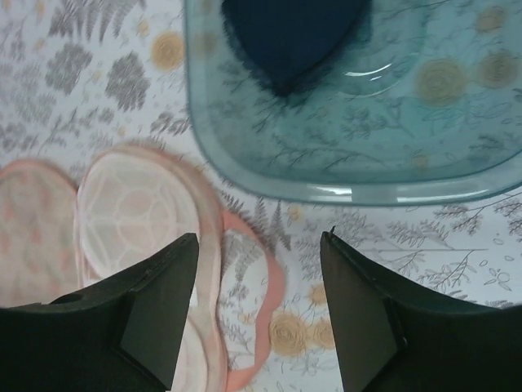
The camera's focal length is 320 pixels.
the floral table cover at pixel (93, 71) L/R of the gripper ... Left
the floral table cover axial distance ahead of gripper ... 26.5 cm
